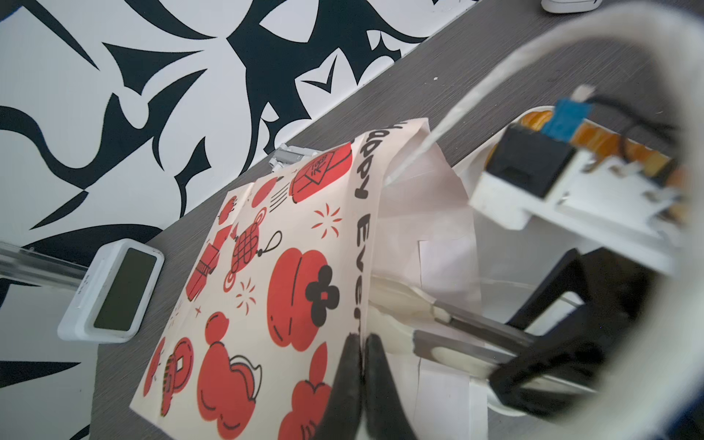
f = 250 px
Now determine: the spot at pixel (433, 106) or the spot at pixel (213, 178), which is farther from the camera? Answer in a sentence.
That would be the spot at pixel (213, 178).
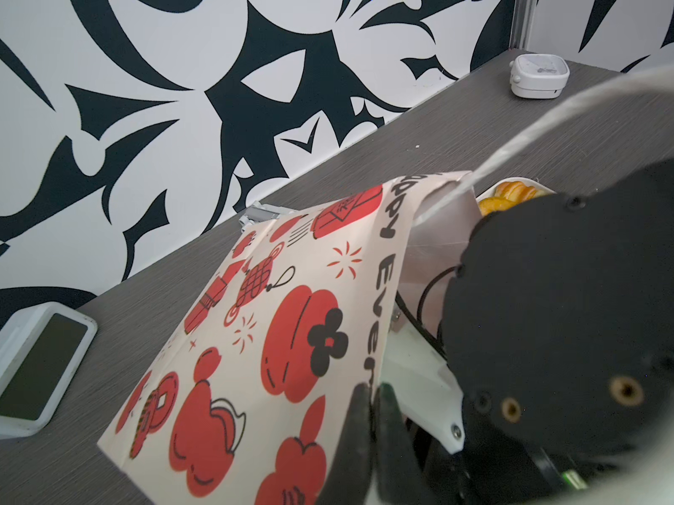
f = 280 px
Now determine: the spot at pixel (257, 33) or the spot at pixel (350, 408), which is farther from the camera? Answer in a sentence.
That would be the spot at pixel (257, 33).
